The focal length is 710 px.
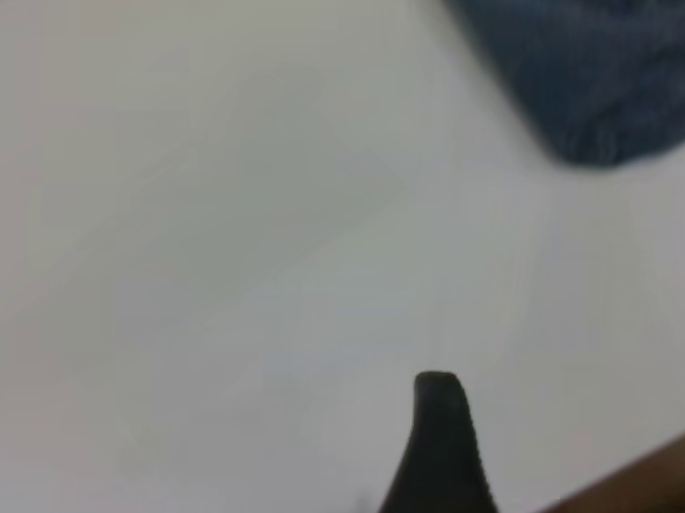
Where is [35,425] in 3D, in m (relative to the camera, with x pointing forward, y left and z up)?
(0.534, 0.229, -0.127)

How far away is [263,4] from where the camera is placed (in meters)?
0.615

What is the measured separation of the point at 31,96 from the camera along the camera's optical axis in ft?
1.994

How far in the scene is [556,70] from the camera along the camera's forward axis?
54.4 cm

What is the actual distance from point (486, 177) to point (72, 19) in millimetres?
381

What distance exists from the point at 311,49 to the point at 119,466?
0.364 meters

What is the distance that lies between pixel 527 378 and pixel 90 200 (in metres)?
0.370

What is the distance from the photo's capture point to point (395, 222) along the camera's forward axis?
0.561m

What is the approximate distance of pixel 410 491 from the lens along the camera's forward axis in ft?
0.289

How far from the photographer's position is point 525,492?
0.507m

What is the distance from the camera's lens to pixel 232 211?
0.569 metres

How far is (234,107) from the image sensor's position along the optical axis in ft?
1.942

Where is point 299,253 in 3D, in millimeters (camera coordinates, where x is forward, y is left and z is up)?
(558, 34, 3)

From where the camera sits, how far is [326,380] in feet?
1.743

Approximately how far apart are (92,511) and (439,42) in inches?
17.92

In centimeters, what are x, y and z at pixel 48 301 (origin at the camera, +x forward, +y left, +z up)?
(55.8, 22.9, -3.5)

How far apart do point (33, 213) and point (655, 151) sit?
496 mm

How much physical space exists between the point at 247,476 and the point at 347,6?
0.392 meters
